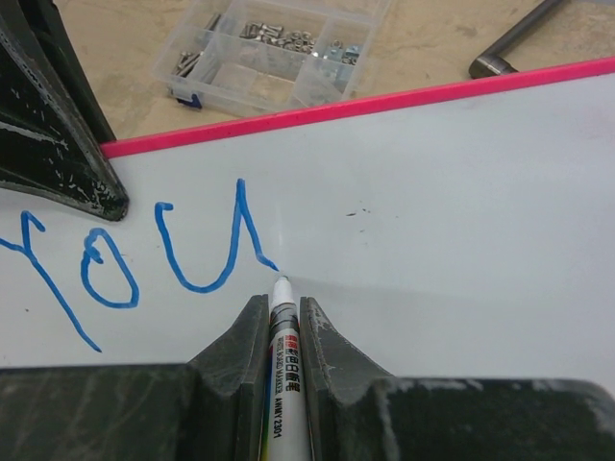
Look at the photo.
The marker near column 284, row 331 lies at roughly 12.2 cm from the camera.
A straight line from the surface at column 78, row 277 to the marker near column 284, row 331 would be 10.8 cm long.
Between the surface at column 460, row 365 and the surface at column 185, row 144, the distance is 16.6 cm.
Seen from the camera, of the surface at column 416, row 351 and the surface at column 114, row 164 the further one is the surface at column 416, row 351.
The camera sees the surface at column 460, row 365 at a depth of 20.8 cm.
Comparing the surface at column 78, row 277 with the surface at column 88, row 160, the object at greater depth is the surface at column 78, row 277.
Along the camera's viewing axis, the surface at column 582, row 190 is 18.2 cm out.
